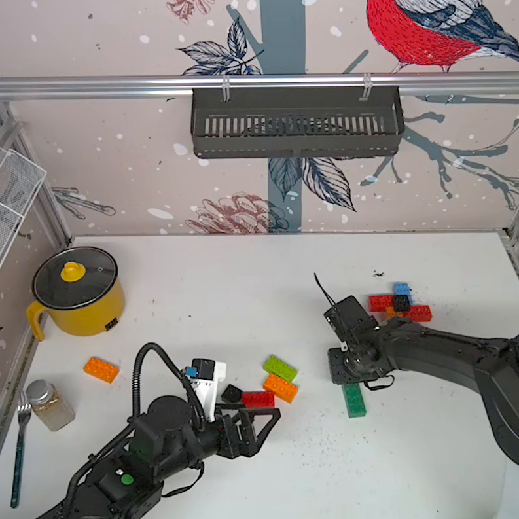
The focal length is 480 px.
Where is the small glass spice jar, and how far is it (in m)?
(50, 406), 0.853 m
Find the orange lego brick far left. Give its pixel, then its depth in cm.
(109, 374), 96.8 cm
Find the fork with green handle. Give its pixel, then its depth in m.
(23, 413), 0.925 m
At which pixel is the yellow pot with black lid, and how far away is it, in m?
(78, 290), 0.986 m
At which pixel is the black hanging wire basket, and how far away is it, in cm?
(235, 122), 107.8 cm
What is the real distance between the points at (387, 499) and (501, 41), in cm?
87.3
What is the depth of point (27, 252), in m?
1.14
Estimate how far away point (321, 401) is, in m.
0.94
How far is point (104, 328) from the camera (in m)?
1.03
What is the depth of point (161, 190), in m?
1.17
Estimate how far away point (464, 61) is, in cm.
93.5
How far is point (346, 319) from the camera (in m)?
0.79
